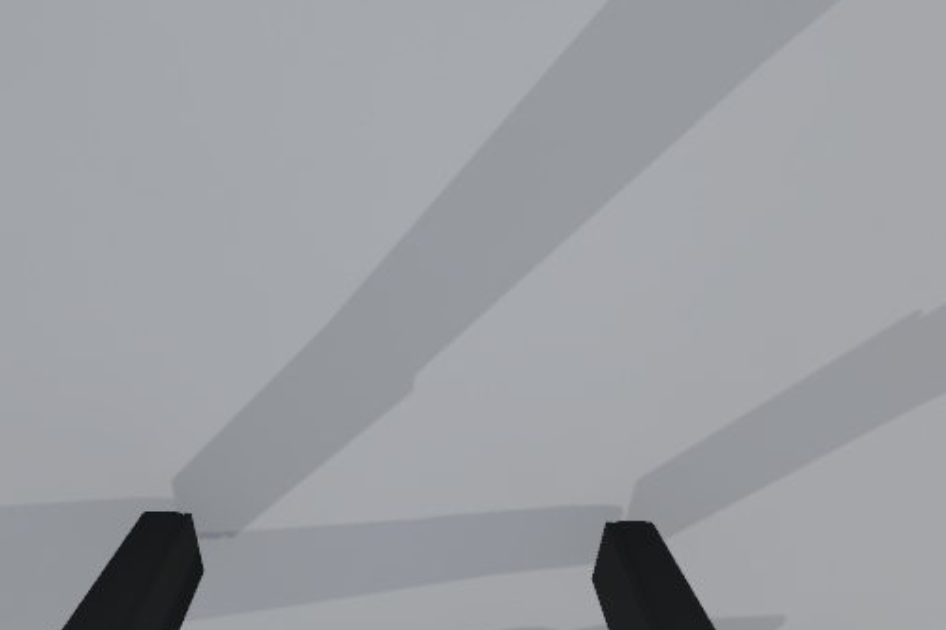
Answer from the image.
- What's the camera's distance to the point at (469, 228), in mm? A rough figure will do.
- 94 mm
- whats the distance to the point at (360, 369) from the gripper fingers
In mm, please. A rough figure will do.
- 41 mm
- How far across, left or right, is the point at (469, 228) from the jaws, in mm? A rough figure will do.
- 13 mm to the right
